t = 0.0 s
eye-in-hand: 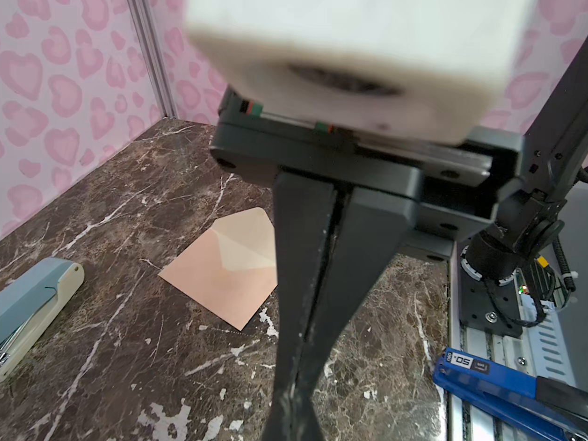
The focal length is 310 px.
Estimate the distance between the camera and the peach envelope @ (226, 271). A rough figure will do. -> 19 inches
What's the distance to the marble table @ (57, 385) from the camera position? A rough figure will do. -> 14 inches
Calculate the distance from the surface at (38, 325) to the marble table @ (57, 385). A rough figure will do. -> 3 inches
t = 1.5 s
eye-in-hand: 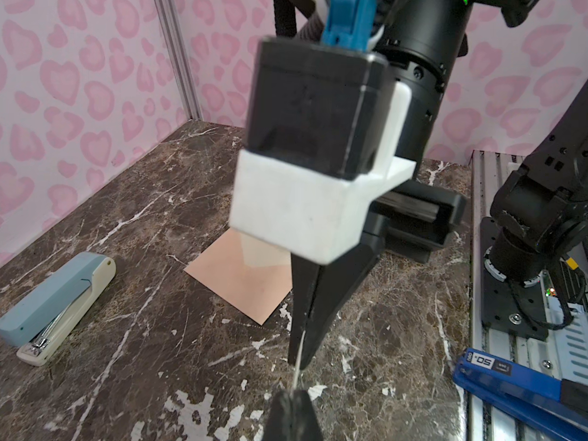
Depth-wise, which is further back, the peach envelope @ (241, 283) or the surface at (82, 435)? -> the peach envelope @ (241, 283)
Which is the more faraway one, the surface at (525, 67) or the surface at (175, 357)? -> the surface at (525, 67)
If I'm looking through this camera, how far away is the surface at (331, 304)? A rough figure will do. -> 6 inches
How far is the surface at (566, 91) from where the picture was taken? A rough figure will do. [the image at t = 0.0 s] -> 12 inches
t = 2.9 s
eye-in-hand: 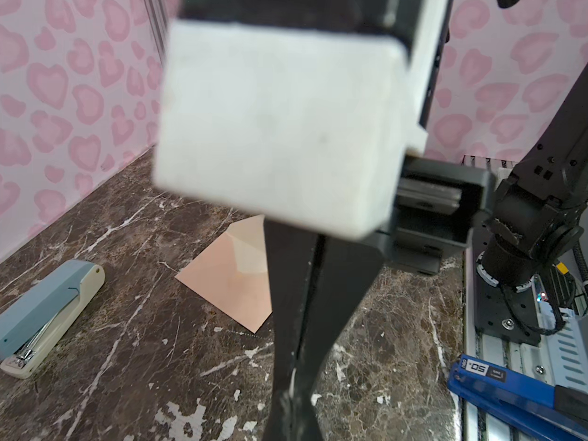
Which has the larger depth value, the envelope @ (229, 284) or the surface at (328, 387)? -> the envelope @ (229, 284)
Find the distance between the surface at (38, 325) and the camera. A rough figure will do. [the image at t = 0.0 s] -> 16 inches
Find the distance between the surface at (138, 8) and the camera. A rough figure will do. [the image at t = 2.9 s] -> 28 inches
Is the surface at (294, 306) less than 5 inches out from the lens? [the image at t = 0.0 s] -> yes
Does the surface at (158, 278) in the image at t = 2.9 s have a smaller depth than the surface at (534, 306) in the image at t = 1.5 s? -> no
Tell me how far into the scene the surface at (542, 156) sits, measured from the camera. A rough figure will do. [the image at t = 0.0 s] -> 13 inches
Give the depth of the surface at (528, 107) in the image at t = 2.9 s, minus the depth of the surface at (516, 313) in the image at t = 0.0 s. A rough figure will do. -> 8 inches
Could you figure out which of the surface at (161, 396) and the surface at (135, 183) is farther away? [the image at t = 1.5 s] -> the surface at (135, 183)
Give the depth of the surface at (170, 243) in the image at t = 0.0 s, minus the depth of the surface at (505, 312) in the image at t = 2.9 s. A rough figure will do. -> 4 inches
